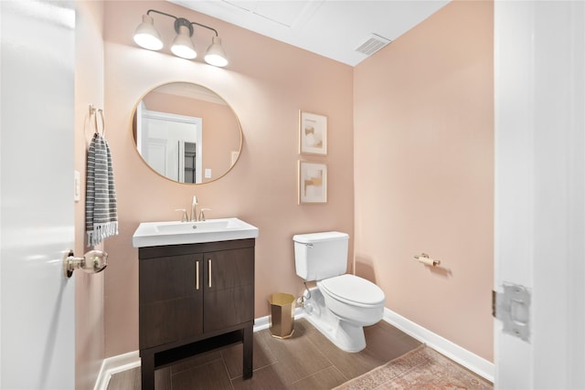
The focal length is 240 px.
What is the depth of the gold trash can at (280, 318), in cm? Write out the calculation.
Edges: (282, 292), (280, 338)
True size: about 36.3 cm
Apparent size = sqrt((282 - 280)^2 + (338 - 292)^2) = 46 px
Distance = focal length * true size / apparent size = 240 * 36.3 / 46 = 189.4 cm
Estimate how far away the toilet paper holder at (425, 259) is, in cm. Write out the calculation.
Edges: (415, 255), (438, 265)
True size: about 18.5 cm
Apparent size = sqrt((438 - 415)^2 + (265 - 255)^2) = 25 px
Distance = focal length * true size / apparent size = 240 * 18.5 / 25 = 177.6 cm
